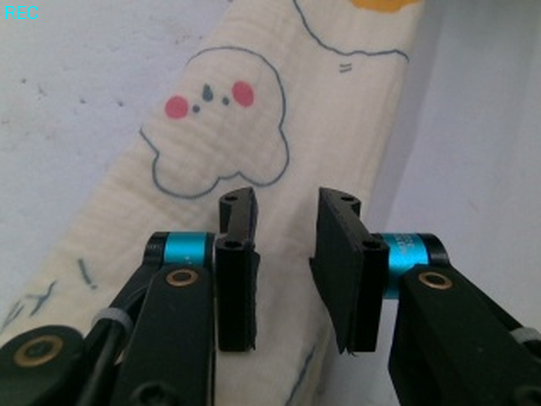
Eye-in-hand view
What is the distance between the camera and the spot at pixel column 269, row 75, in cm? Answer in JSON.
{"value_cm": 12.7}
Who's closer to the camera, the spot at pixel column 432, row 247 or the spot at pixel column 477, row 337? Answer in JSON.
{"value": "spot at pixel column 477, row 337"}
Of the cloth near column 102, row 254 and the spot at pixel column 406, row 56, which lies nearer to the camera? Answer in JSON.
{"value": "cloth near column 102, row 254"}
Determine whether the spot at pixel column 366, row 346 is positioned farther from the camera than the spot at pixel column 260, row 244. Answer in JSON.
{"value": false}
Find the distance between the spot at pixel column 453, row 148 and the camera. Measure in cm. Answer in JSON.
{"value_cm": 14.9}
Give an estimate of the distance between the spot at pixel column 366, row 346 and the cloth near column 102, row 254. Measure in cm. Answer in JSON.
{"value_cm": 6.7}
